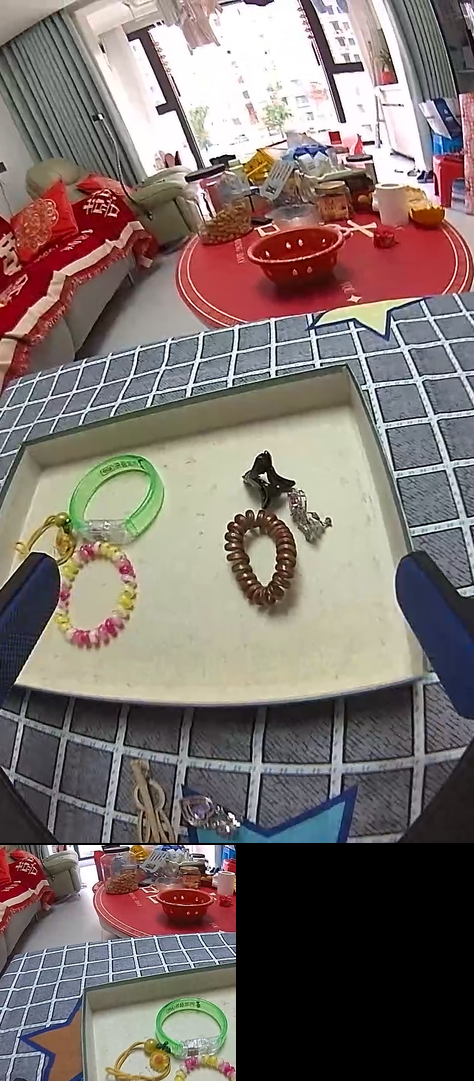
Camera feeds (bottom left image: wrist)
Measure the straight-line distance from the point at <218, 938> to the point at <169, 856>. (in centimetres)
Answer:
90.7
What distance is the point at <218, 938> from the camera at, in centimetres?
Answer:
40.4
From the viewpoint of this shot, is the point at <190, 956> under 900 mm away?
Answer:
yep
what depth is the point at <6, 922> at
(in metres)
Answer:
1.300
